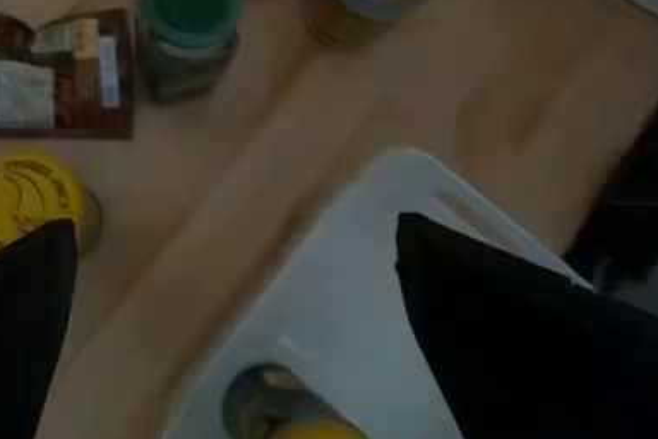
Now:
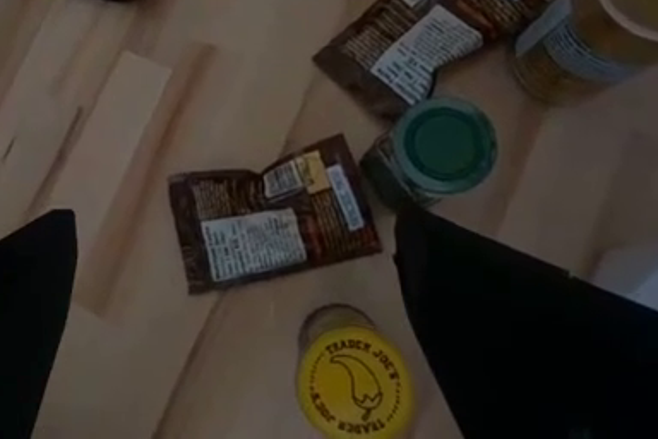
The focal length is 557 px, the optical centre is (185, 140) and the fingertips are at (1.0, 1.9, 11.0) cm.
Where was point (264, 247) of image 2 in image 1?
[12, 101]
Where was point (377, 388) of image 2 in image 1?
[42, 213]
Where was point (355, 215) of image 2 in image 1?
[113, 91]
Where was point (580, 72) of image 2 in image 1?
[353, 7]
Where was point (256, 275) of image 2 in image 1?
out of view
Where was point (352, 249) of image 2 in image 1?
[101, 128]
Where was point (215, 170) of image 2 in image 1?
out of view
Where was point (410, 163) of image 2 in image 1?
[156, 12]
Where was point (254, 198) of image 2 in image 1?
[18, 49]
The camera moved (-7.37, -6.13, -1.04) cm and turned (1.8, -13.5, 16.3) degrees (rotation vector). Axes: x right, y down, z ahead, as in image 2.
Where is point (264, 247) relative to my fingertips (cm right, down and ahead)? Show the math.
Match in image 1: (12, 101)
Lens distortion: small
Without the rotation = (12, 101) rotated by (-1.8, 13.5, -16.3) degrees = (146, 150)
Disparity in x = 146 − 264 = -118 px
Pixels from centre = 146 − 185 = -39 px
Depth = (focal length × move right − pixels from centre × move ahead) / disparity = (557 × (-7.37) − (-39) × (-1.04)) / (-118) = (-4105.09 − 40.56) / (-118) = -4145.65 / (-118) = 35.1 cm
Right of the camera = (x − centre x) × depth / focal length = (264 − 185) × 35.1 / 557 = 5.0 cm
Down from the camera = (y − centre y) × depth / focal length = (247 − 140) × 35.1 / 557 = 6.7 cm
From the fingertips = (right, down, depth) − fingertips = (5.0, 6.7, 35.1) − (1.0, 1.9, 11.0) = (4.0, 4.8, 24.1) cm
Would the fingertips close on that exact spot? no
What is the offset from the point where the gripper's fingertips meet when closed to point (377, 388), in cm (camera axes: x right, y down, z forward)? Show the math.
Match in image 1: (42, 213)
Lens distortion: small
Without the rotation = (42, 213) rotated by (-1.8, 13.5, -16.3) degrees = (202, 247)
Disparity in x = 202 − 377 = -175 px
Pixels from centre = 202 − 185 = 17 px
Depth = (focal length × move right − pixels from centre × move ahead) / disparity = (557 × (-7.37) − 17 × (-1.04)) / (-175) = (-4105.09 − (-17.68)) / (-175) = -4087.41 / (-175) = 23.4 cm
Right of the camera = (x − centre x) × depth / focal length = (377 − 185) × 23.4 / 557 = 8.1 cm
Down from the camera = (y − centre y) × depth / focal length = (388 − 140) × 23.4 / 557 = 10.4 cm
From the fingertips = (right, down, depth) − fingertips = (8.1, 10.4, 23.4) − (1.0, 1.9, 11.0) = (7.1, 8.5, 12.4) cm
Would the fingertips close on that exact spot? no
